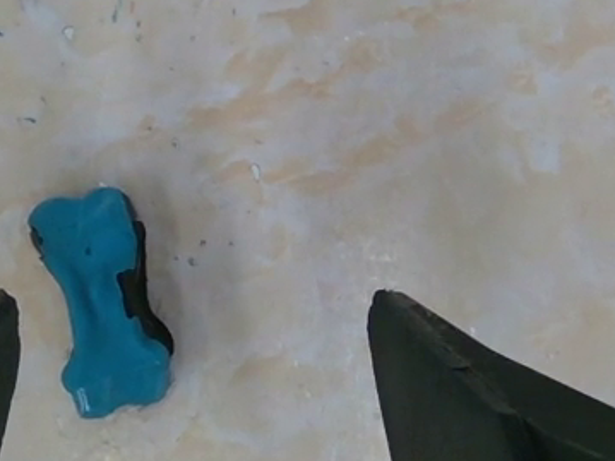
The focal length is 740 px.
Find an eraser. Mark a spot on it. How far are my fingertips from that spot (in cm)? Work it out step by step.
Where the fingertips would meet: at (200, 304), depth ≈ 14.9 cm
Eraser: at (101, 300), depth ≈ 24.3 cm
Ahead = object depth - fingertip depth = 24.3 - 14.9 = 9.4 cm
Right of the fingertips ≈ -3.5 cm
Down from the fingertips ≈ 1.2 cm
Straight-line distance = √(ahead² + right² + down²) = √(9.4² + (-3.5)² + 1.2²) = 10.1 cm
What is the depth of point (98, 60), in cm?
27.0
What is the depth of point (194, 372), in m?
0.264
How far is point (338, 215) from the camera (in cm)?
26.8
